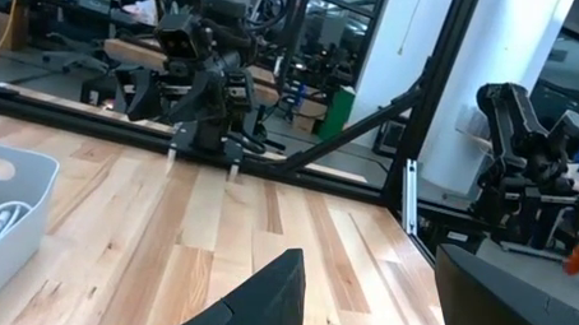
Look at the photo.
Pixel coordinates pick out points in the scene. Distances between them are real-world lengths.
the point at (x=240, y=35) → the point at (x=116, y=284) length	14.5 inches
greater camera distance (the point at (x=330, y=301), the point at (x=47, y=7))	The point at (x=47, y=7)
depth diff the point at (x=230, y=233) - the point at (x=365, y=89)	-160.0 inches
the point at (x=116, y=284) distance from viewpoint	14.8 inches
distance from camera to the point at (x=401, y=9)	174.0 inches
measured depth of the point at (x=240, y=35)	23.4 inches
